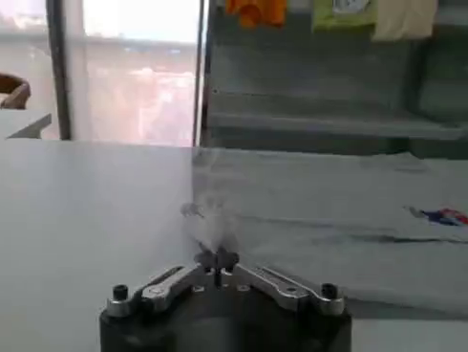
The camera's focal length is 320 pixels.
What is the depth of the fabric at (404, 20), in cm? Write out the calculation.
Actual size ≈ 18.5 cm
Opposite edges: (376, 20), (434, 20)
Size in the image = 434 - 376 = 58 px
Depth = focal length × actual size / size in the image = 320 × 18.5 / 58 = 102.1 cm
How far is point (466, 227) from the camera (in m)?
0.338
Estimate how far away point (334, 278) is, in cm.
24.7
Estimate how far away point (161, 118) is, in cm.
165.1
